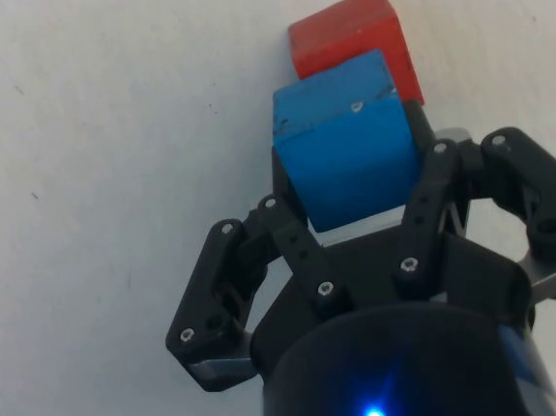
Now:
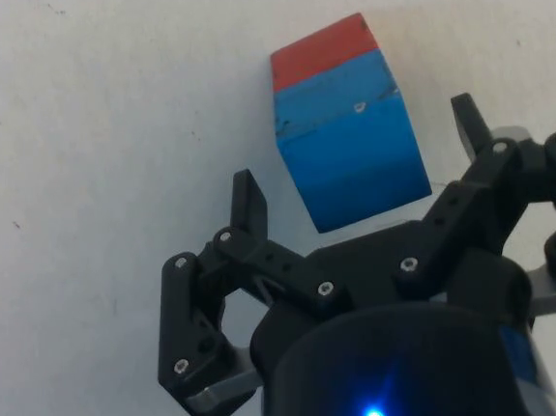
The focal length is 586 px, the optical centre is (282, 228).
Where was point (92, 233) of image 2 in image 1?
[109, 206]
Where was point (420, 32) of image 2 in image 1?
[437, 5]
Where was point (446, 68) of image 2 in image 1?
[462, 42]
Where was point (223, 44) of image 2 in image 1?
[243, 15]
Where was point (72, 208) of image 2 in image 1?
[90, 180]
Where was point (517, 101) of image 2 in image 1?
[532, 78]
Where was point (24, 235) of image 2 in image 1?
[42, 207]
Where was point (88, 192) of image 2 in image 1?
[106, 164]
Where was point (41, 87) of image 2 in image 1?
[63, 56]
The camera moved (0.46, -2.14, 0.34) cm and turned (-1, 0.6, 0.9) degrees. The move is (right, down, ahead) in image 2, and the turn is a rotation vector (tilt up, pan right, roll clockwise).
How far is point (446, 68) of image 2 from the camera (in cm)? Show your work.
In image 1: (462, 42)
Lens distortion: small
Without the rotation = (462, 42) rotated by (1, -0.6, -0.9) degrees = (453, 29)
Disparity in y = 29 - 68 = -39 px
Pixels from centre = 29 - 228 = -199 px
Depth = (focal length * move down - pixels from centre * move ahead) / disparity = (586 * (-2.14) - (-199) * 0.34) / (-39) = (-1254.04 - (-67.66)) / (-39) = -1186.38 / (-39) = 30.4 cm
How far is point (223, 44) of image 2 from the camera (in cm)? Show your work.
In image 1: (243, 15)
Lens distortion: small
Without the rotation = (243, 15) rotated by (1, -0.6, -0.9) degrees = (233, 4)
Disparity in y = 4 - 44 = -40 px
Pixels from centre = 4 - 228 = -224 px
Depth = (focal length * move down - pixels from centre * move ahead) / disparity = (586 * (-2.14) - (-224) * 0.34) / (-40) = (-1254.04 - (-76.16)) / (-40) = -1177.88 / (-40) = 29.4 cm
